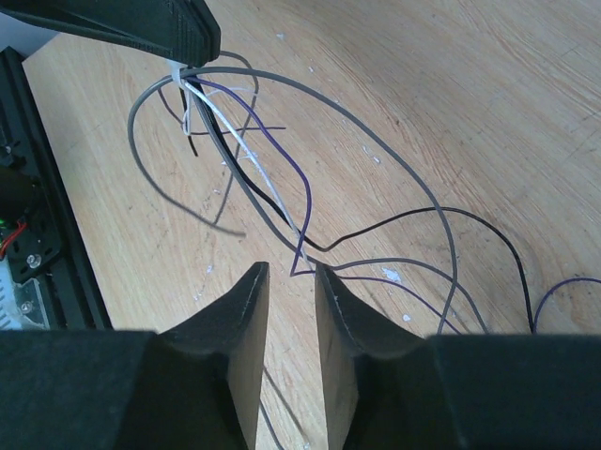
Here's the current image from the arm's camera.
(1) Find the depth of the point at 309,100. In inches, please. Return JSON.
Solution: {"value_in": 14.9}
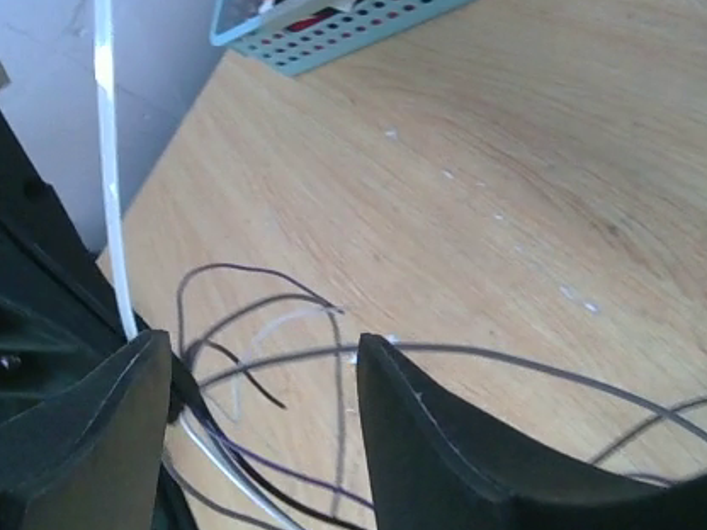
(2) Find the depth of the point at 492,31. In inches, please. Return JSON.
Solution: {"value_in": 17.8}
